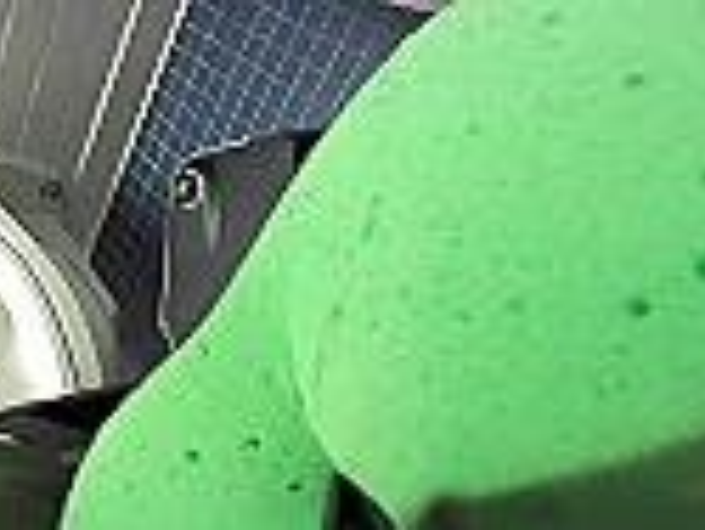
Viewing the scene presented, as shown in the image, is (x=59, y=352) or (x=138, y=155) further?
(x=138, y=155)

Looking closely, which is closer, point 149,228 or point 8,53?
point 8,53

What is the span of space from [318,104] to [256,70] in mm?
181

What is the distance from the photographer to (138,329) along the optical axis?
114.8 centimetres

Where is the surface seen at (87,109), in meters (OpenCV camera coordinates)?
(-0.569, -0.335, 0.998)

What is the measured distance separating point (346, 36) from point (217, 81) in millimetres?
321

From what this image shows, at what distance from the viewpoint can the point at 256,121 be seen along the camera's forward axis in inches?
39.35

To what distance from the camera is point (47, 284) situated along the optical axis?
0.698 meters

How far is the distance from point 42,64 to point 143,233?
0.420m

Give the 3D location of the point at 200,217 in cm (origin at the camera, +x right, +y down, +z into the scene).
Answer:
(-22.2, -7.0, 69.9)

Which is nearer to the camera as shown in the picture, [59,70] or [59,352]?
[59,352]

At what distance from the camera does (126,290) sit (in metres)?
1.172

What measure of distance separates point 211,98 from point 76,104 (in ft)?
0.929

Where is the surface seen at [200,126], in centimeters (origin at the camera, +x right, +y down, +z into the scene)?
(-34.2, -31.1, 107.7)

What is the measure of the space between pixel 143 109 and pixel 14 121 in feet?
0.928

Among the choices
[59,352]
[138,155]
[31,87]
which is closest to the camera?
[59,352]

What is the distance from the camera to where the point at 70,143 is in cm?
100.6

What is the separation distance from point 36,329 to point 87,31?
0.604 metres

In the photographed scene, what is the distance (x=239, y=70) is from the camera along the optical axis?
1026 mm

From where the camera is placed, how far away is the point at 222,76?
1.049 metres

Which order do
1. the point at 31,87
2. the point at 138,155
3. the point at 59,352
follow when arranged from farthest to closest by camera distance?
the point at 138,155 > the point at 31,87 > the point at 59,352

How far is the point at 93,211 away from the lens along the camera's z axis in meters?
1.133

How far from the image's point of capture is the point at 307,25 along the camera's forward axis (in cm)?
94.9
